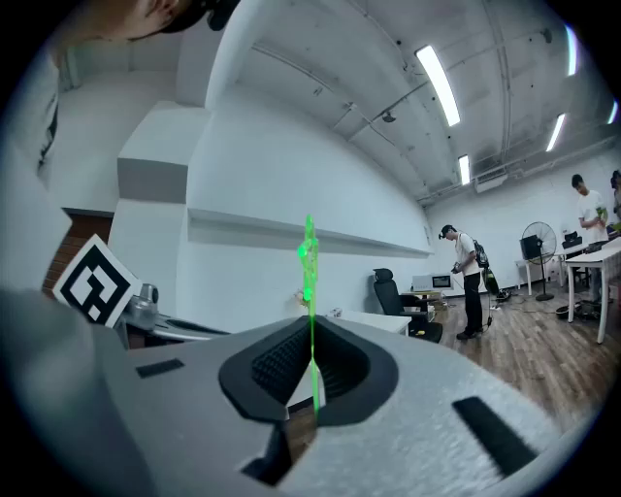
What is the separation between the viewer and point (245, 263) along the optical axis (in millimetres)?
921

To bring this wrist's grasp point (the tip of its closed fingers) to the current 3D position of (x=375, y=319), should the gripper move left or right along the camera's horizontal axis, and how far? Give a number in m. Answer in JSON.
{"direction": "right", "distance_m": 0.480}

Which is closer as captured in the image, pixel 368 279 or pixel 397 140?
pixel 368 279

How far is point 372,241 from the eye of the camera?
1.699 metres

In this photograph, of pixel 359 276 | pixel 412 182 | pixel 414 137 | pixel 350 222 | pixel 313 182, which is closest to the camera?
pixel 313 182

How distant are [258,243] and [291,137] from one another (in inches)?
43.73

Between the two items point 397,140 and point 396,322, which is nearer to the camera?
point 396,322

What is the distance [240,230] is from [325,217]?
693mm

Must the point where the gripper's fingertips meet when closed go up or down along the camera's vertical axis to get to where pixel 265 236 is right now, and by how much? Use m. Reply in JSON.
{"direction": "up", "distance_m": 0.113}

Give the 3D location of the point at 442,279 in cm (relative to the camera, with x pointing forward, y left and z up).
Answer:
(166.2, -189.1, -49.8)

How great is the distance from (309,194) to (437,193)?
4.534 metres

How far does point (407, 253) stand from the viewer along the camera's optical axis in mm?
2711

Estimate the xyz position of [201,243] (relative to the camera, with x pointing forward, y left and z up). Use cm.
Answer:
(78.0, 67.6, 0.8)

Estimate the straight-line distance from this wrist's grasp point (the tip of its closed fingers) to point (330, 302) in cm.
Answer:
125.0

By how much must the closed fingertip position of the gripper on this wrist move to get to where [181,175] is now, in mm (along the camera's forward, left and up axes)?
(434, 627, 393)

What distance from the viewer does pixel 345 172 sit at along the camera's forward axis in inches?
66.24

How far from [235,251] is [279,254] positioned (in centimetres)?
32.4

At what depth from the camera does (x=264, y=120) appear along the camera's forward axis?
3.667 ft

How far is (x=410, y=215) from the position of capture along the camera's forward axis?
3.021 meters

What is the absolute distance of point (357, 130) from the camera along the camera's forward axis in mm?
1835

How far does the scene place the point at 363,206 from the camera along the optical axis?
5.583 ft

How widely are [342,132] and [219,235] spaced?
7.267 ft

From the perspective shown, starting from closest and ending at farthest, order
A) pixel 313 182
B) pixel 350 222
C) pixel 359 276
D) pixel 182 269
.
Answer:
pixel 182 269 → pixel 313 182 → pixel 350 222 → pixel 359 276

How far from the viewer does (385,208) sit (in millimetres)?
2136

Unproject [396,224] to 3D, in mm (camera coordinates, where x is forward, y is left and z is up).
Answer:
(2237, -1419, 329)

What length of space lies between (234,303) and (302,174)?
113.9 cm
